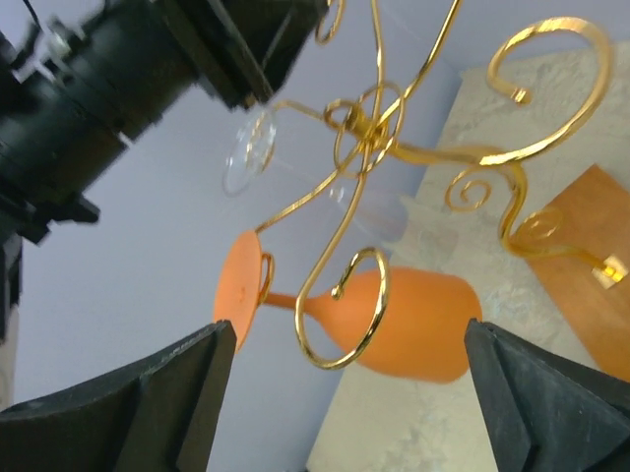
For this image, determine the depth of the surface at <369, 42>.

63.1 centimetres or so.

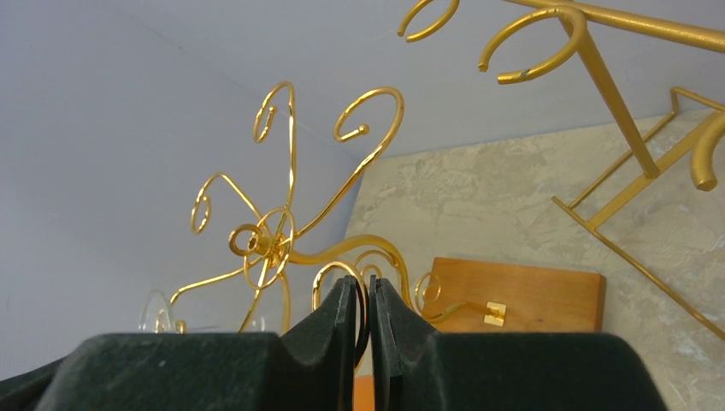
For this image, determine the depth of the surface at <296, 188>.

70.4 centimetres or so.

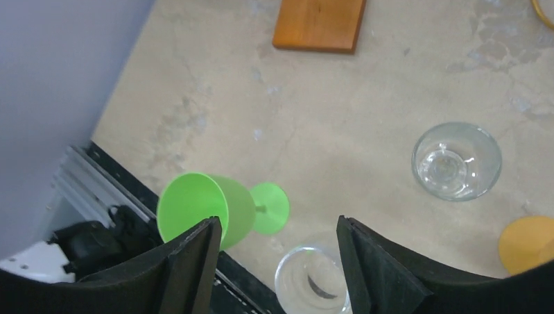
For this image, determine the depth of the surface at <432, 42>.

37.4 centimetres or so.

